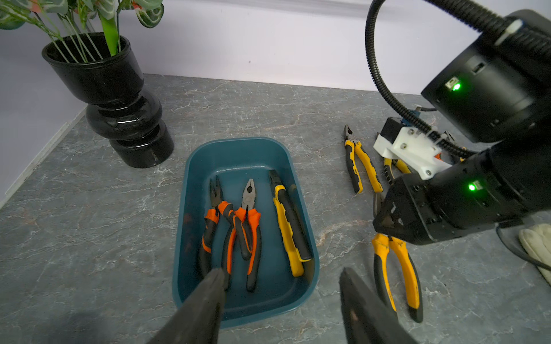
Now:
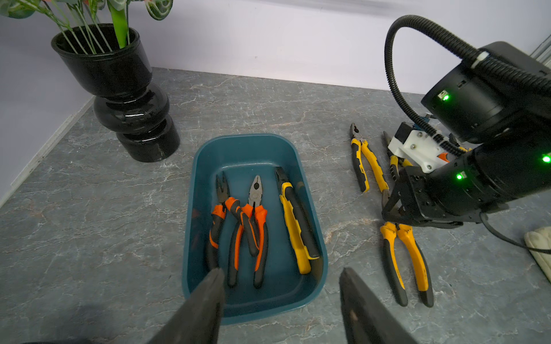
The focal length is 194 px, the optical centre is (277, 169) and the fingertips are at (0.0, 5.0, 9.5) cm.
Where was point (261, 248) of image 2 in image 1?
[254, 251]
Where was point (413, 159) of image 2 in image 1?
[406, 161]
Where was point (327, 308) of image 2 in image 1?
[321, 310]
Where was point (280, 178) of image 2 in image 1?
[273, 181]
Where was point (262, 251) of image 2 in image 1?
[255, 254]
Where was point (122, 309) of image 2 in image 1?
[114, 316]
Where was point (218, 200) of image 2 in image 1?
[212, 204]
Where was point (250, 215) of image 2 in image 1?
[243, 219]
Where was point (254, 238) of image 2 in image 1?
[246, 242]
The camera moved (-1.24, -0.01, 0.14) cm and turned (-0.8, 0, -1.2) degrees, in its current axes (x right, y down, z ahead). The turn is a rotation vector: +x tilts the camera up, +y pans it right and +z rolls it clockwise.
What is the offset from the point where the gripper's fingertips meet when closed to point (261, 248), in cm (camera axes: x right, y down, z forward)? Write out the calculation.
Same point in image 1: (254, 251)
Lens distortion: small
With the camera's turn undone = (254, 251) rotated by (0.8, 0, 1.2) degrees = (252, 247)
Shift in x = 252 - 261 = -9 px, too small to triangulate
Estimated depth ≈ 27.5 cm
Right of the camera ≈ -2.4 cm
Down from the camera ≈ 10.5 cm
Offset = (right, down, depth) - fingertips = (-2.4, 10.5, 27.5) - (0.0, 5.0, 9.5) = (-2.4, 5.5, 18.0) cm
Between the fingers? no
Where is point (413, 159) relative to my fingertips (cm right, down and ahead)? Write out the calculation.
Same point in image 1: (406, 161)
Lens distortion: small
With the camera's turn undone = (406, 161) rotated by (0.8, 0, 1.2) degrees = (406, 161)
Shift in x = 406 - 413 = -7 px, too small to triangulate
Estimated depth ≈ 26.9 cm
Right of the camera = (x - centre x) * depth / focal length = (413 - 277) * 26.9 / 194 = 18.9 cm
Down from the camera = (y - centre y) * depth / focal length = (159 - 169) * 26.9 / 194 = -1.4 cm
Offset = (right, down, depth) - fingertips = (18.9, -1.4, 26.9) - (0.0, 5.0, 9.5) = (18.9, -6.4, 17.4) cm
Between the fingers? no
